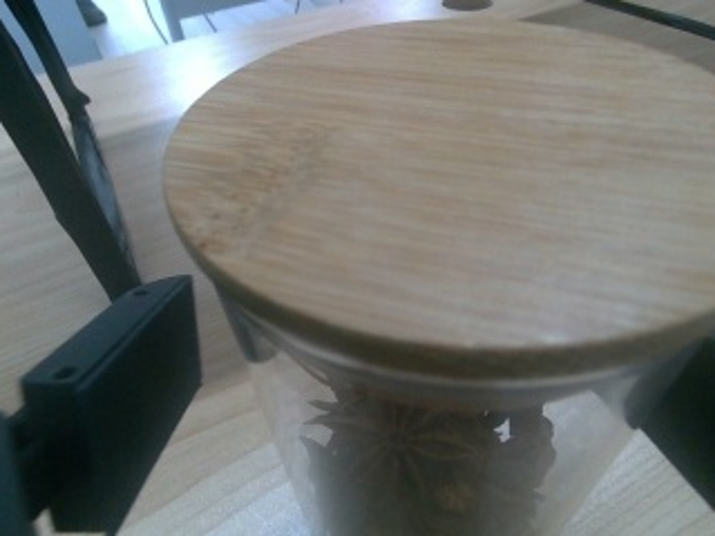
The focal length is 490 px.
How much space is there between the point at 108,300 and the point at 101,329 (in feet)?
0.41

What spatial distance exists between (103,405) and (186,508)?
7.6 centimetres

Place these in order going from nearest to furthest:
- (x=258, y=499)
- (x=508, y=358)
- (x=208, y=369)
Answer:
(x=508, y=358)
(x=258, y=499)
(x=208, y=369)

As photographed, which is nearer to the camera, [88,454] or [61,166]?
[88,454]

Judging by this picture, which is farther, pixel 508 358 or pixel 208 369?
pixel 208 369

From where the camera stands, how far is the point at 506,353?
0.141ft

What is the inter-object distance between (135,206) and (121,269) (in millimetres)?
66

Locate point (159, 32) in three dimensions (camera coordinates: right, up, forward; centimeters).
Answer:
(-95.4, 113.8, 232.1)

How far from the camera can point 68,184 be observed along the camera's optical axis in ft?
0.47

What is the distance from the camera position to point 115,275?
0.17 metres

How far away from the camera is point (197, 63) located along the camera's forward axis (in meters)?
0.36

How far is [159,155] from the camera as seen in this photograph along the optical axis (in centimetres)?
26.2

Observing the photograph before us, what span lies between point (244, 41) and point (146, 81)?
8.9cm

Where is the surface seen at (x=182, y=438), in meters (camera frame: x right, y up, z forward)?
(-0.051, -0.050, 0.141)

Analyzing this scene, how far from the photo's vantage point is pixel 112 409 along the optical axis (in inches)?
2.68

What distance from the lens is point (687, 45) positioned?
0.32 metres

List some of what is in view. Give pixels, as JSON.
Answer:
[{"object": "star anise jar", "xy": [468, 336]}]

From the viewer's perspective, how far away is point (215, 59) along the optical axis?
0.36 m
